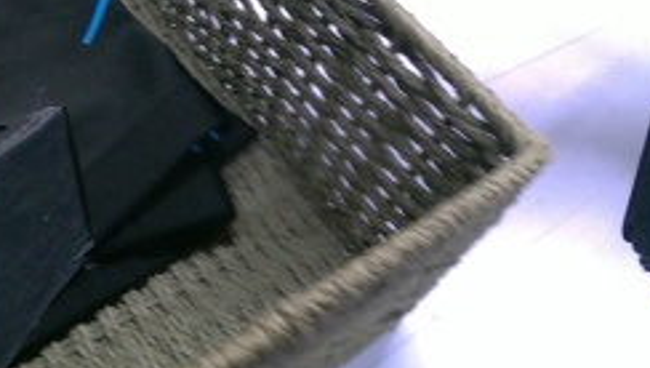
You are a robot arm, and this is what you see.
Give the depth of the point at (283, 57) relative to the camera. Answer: approx. 23cm
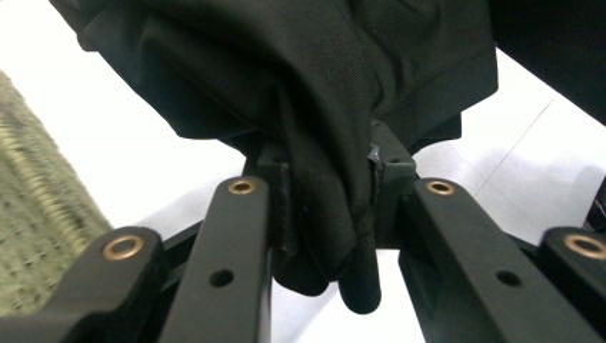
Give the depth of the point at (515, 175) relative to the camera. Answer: approx. 36cm
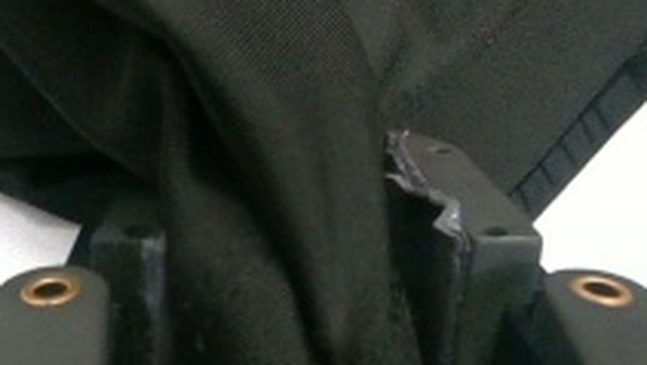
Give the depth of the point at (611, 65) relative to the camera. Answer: approx. 12cm
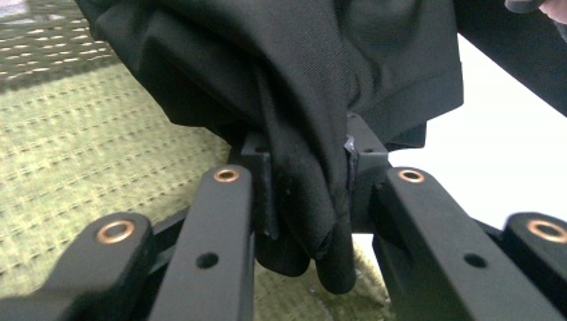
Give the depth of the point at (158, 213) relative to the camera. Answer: approx. 26cm
